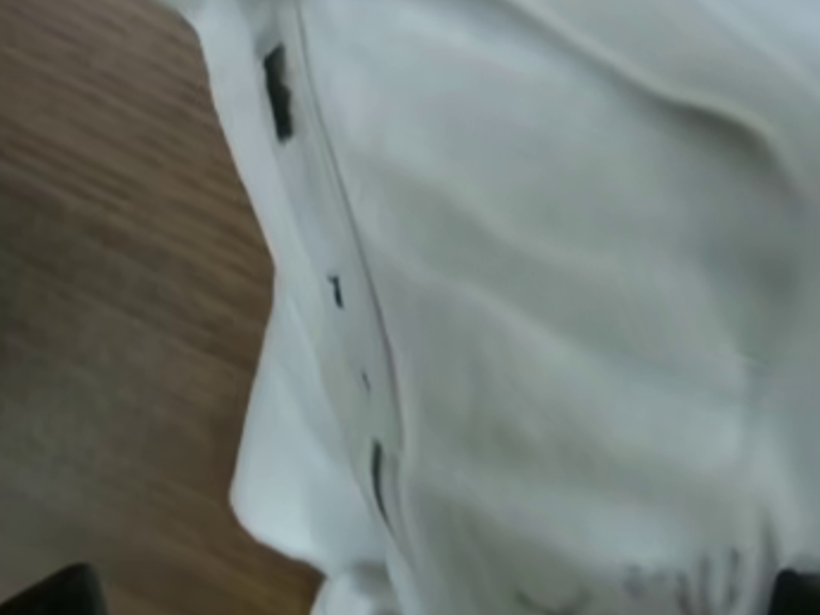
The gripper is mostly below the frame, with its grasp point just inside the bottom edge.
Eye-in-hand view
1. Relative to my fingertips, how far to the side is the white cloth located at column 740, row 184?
Right 1.9 in.
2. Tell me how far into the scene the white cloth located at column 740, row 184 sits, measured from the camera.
About 5.3 in.
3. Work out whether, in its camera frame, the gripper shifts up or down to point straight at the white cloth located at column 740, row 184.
Up.
